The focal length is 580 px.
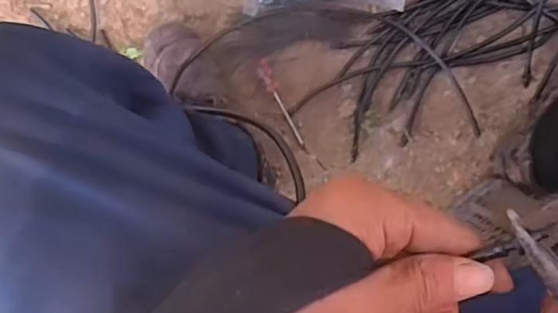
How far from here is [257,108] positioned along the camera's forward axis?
0.740 meters

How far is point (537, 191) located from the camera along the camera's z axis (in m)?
0.616

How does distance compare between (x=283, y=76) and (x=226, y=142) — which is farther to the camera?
(x=283, y=76)

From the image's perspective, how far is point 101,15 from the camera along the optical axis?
77.0 centimetres

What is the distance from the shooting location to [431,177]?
2.366 feet

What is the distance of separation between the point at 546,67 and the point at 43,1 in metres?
0.643

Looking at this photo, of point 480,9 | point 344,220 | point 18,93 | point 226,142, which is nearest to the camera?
point 344,220

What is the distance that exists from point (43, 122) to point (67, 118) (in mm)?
12

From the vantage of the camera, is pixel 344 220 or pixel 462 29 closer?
pixel 344 220

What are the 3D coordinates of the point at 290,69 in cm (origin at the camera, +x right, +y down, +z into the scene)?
(1.4, -11.1, 74.5)

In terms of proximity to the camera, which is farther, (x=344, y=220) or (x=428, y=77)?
(x=428, y=77)

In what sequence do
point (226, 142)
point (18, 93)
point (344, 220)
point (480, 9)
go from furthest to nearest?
point (480, 9) → point (226, 142) → point (18, 93) → point (344, 220)

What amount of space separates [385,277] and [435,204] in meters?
0.517

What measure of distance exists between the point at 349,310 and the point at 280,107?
543mm

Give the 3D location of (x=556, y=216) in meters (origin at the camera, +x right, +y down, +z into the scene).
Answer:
(0.204, 0.044, 0.428)

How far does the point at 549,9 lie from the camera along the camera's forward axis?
677 millimetres

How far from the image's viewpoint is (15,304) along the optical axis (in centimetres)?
29.3

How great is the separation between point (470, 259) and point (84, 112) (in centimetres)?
19.9

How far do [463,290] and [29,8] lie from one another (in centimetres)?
72.6

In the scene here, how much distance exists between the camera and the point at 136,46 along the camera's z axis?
30.16 inches

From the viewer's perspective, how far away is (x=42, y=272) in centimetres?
28.5

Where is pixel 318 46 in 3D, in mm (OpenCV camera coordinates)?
(49, -140, 737)

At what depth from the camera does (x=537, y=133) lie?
0.613m
